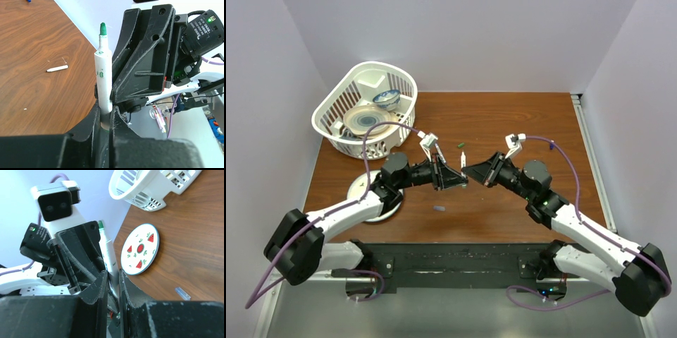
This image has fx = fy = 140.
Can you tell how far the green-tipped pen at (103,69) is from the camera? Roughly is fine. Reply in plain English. Around 10 cm.
